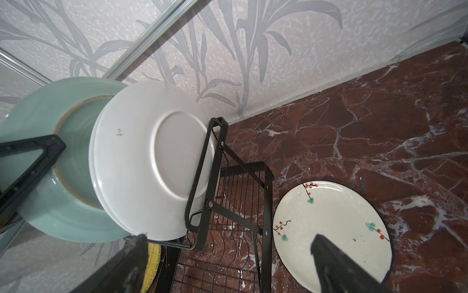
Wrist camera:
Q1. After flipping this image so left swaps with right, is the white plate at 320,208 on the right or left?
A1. left

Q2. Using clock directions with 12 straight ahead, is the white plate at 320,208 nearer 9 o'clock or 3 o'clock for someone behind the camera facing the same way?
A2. 3 o'clock

